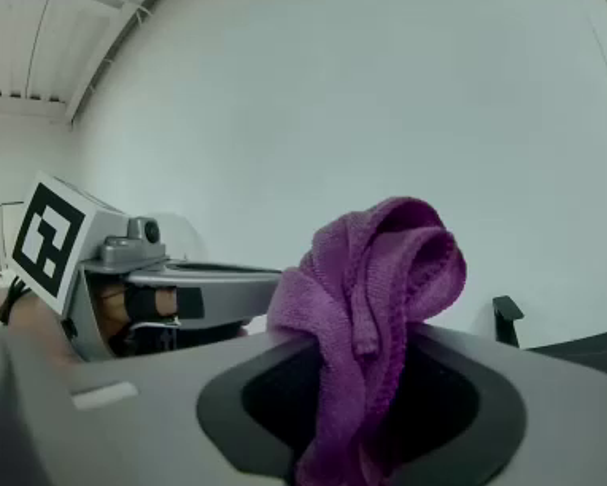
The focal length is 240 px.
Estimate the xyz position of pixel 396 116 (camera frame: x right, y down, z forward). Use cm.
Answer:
(21.7, -31.2, 50.6)

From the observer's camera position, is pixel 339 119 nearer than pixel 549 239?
No

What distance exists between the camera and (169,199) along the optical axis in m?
1.117

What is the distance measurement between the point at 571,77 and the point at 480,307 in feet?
2.062

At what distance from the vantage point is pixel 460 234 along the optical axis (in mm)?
486

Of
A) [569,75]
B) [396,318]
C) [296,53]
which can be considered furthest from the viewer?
[296,53]

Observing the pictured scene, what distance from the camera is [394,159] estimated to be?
0.533 m

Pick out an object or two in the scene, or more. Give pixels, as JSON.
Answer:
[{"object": "faucet", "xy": [507, 321]}, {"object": "purple cloth", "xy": [361, 312]}]

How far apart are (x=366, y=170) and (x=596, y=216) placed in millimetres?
599

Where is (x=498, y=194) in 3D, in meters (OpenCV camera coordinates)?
(0.434, -0.100, 0.416)

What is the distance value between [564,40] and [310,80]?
2.313ft

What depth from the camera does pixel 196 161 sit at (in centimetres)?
94.4

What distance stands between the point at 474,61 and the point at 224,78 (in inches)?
32.81

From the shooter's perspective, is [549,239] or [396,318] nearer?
[396,318]

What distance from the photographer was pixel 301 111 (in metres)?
0.646

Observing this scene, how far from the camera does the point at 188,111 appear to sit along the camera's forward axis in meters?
0.927

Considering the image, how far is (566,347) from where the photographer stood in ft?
1.194

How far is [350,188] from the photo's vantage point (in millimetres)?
614
